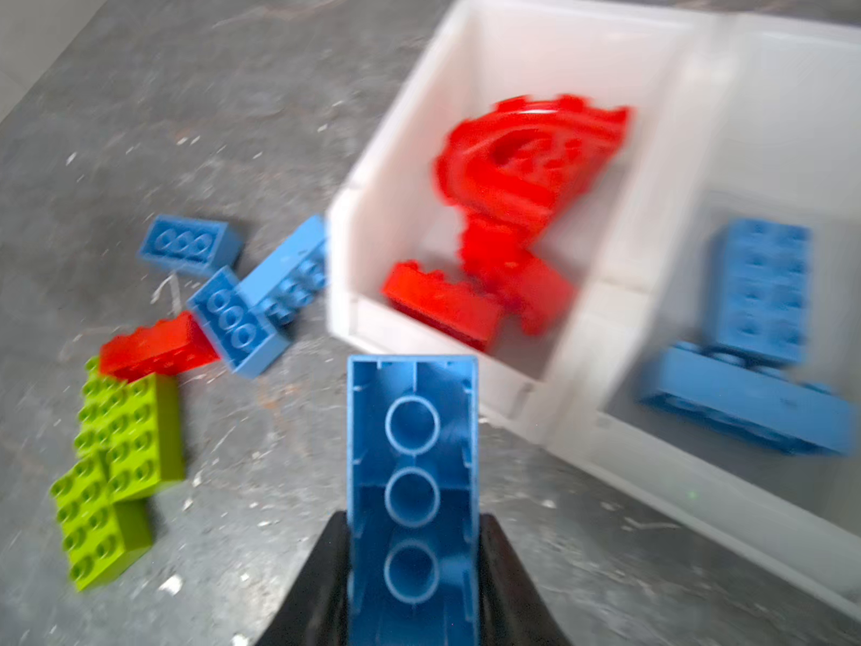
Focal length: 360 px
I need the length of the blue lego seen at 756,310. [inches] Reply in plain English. Measured end to end, the blue lego seen at 756,310 is approximately 2.5 inches.
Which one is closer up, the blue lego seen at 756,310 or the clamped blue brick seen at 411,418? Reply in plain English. Between the blue lego seen at 756,310 and the clamped blue brick seen at 411,418, the lens is nearest to the clamped blue brick.
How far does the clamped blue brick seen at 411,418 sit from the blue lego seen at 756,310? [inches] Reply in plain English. Going straight from the blue lego seen at 756,310 to the clamped blue brick seen at 411,418 covers 6.8 inches.
